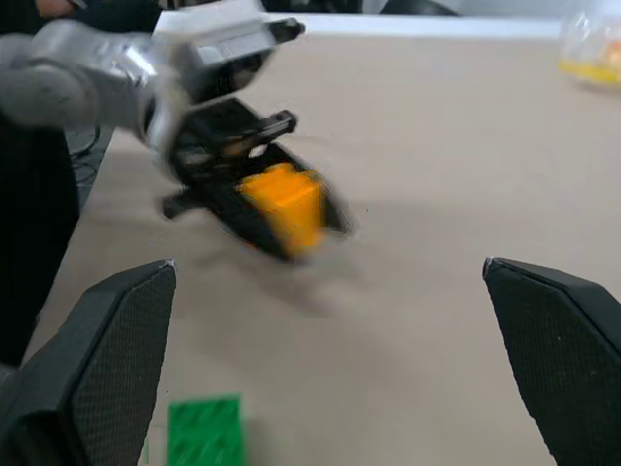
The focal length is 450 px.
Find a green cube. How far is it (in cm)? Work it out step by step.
Location: (204, 446)
Edge pixels: (167, 446), (245, 446)
Size in pixels = 245 - 167 = 78 px
Actual size ≈ 3.0 cm
Depth = focal length × actual size / size in pixels = 450 × 3.0 / 78 = 17.3 cm
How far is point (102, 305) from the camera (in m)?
0.072
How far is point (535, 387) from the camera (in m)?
0.082
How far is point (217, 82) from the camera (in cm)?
26.2
